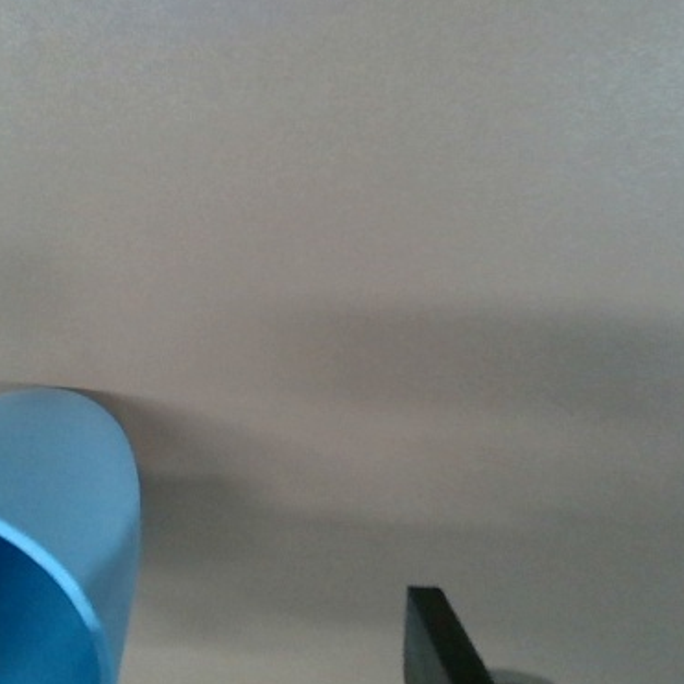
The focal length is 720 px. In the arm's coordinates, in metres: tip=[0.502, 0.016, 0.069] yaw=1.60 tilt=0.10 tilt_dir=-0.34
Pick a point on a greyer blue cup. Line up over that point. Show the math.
Greyer blue cup: pixel (11, 496)
Spot straight below the gripper: (225, 474)
Gap right in the picture ≈ -0.036 m
Gap up in the picture ≈ 0.033 m, ignoring height (the point only appears below the landing spot because of the viewpoint)
Picture right, in the arm's axes = (cos(yaw), sin(yaw)) = (cos(1.60), sin(1.60)) = (-0.029, 1.000)
Picture up, in the arm's axes = (-sin(yaw), cos(yaw)) = (-1.000, -0.029)
Move = gap right × picture right + gap up × picture up = -0.036 × (-0.029, 1.000) + 0.033 × (-1.000, -0.029) = (-0.032, -0.037) m
New position = tip + move = (0.502, 0.016) + (-0.032, -0.037) = (0.470, -0.021) m
Length of the move = √((-0.032)² + (-0.037)²) = 0.049 m
Lined up before the move (within 0.02 m)? 0.049 ≥ 0.02, so no
